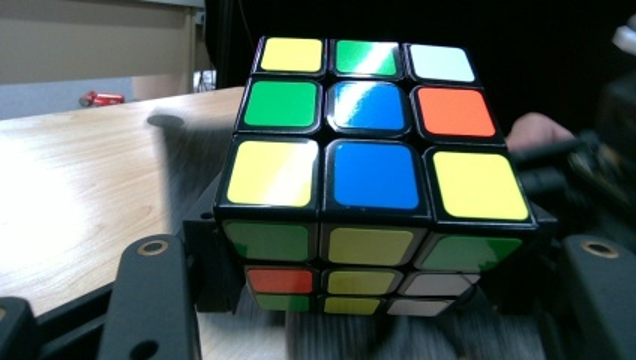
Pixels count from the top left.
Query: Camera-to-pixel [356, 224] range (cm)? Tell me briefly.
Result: Estimated at 6.8 centimeters.
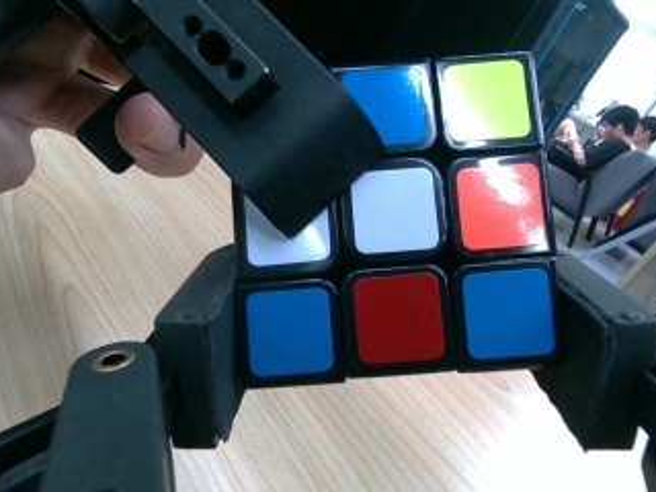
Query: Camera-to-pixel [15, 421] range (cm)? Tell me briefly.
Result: Estimated at 16.3 centimeters.
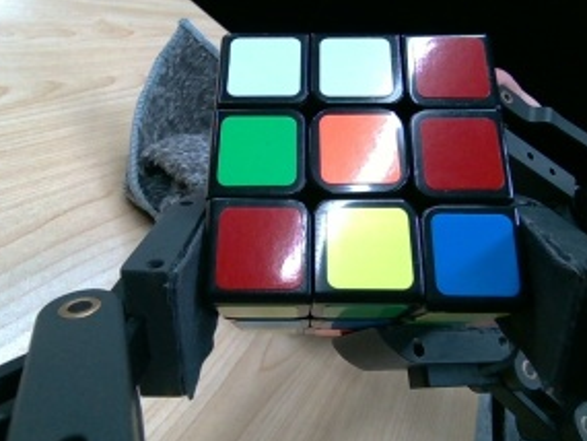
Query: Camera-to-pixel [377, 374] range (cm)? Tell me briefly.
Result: Estimated at 26.5 centimeters.
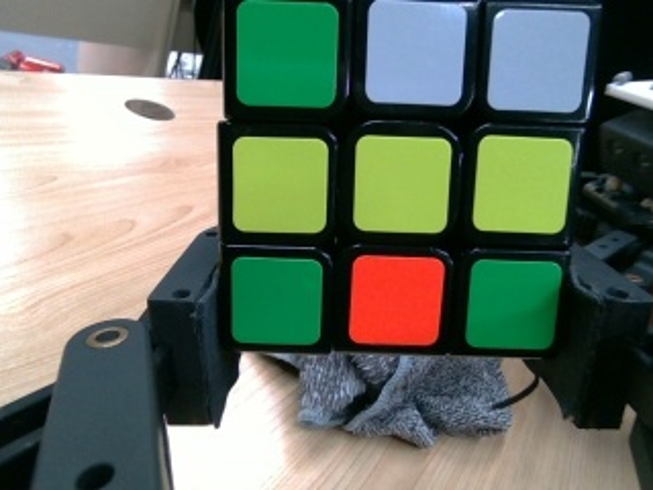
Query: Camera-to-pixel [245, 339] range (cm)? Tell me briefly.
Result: Estimated at 8.3 centimeters.
